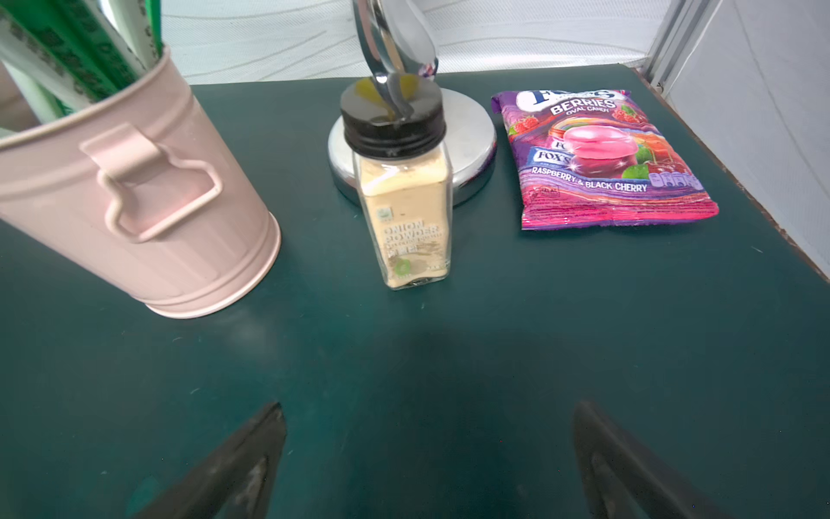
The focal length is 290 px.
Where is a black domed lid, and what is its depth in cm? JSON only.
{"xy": [393, 120], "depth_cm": 12.5}
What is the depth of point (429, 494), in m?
0.137
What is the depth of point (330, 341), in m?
0.181
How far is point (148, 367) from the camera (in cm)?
17.4
